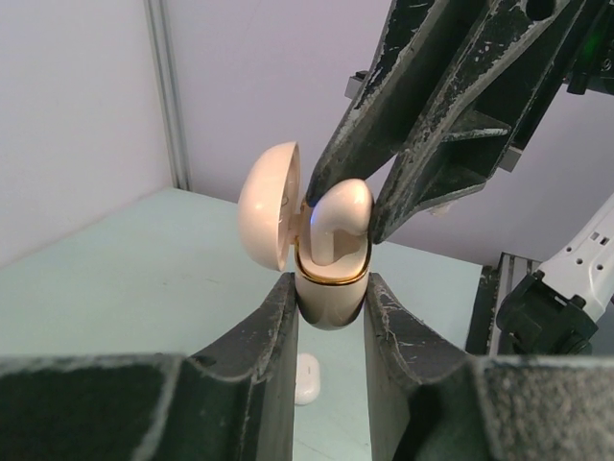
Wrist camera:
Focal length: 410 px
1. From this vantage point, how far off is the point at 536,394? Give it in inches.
1.2 inches
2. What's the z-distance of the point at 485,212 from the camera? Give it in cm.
71.3 centimeters
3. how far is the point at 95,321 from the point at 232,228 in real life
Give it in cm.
29.9 centimeters
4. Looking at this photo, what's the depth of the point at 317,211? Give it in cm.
11.0 centimeters
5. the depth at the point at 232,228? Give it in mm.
813 millimeters
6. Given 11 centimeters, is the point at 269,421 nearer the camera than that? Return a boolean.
true
